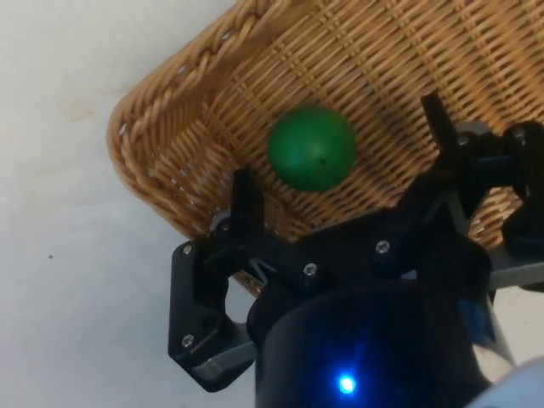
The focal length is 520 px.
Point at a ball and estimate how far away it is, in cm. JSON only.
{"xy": [312, 147], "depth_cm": 24.6}
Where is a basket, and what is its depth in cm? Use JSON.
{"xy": [154, 153], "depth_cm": 25.0}
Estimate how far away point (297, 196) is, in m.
0.306
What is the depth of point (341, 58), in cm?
25.7
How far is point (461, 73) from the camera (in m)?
0.260
